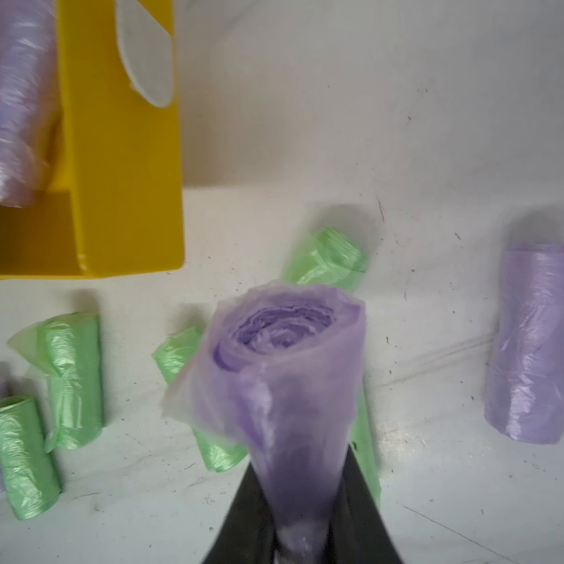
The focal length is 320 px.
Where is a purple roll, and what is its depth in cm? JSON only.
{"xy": [541, 269], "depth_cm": 17.1}
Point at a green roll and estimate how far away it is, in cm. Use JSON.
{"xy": [11, 421], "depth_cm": 30.2}
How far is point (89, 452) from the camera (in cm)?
30.9
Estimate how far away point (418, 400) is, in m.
0.223
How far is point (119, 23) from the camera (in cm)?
12.7
